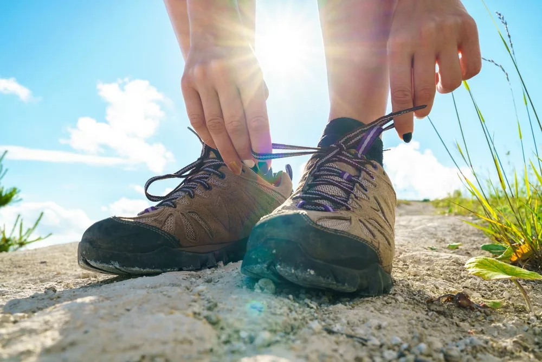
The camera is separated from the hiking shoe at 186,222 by 45.1 cm.
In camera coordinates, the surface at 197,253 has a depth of 45.1 cm.
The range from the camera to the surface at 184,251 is 44.4 cm.
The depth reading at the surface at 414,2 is 37.3 cm.
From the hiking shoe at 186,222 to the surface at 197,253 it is 3.4 cm.
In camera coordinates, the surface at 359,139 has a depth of 41.5 cm.
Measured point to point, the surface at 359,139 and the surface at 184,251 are 20.7 cm apart.
